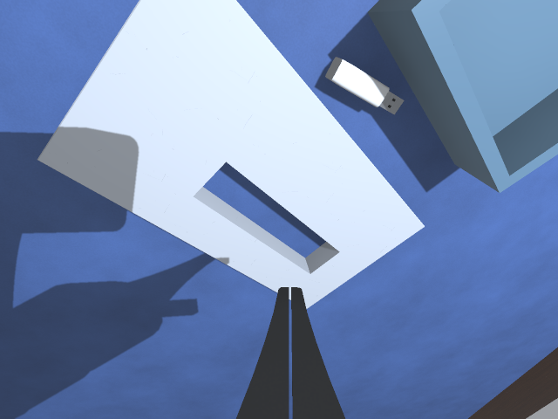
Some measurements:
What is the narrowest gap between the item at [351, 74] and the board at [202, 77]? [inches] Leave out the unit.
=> 0.4
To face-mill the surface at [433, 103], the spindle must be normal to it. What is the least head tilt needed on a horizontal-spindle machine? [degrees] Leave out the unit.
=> 0
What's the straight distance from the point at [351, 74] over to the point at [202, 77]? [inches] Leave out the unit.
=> 2.7
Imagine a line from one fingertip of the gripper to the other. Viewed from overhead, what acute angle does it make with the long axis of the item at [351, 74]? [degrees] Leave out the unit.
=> 29
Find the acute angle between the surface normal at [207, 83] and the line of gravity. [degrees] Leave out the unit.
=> 0
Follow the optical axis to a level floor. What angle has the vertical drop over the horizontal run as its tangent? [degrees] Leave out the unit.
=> 54
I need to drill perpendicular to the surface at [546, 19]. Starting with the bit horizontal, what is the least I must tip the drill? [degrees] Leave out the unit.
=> 90
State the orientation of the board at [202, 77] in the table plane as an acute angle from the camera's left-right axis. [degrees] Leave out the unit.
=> 46
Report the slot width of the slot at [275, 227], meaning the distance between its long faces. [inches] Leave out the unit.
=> 1.1
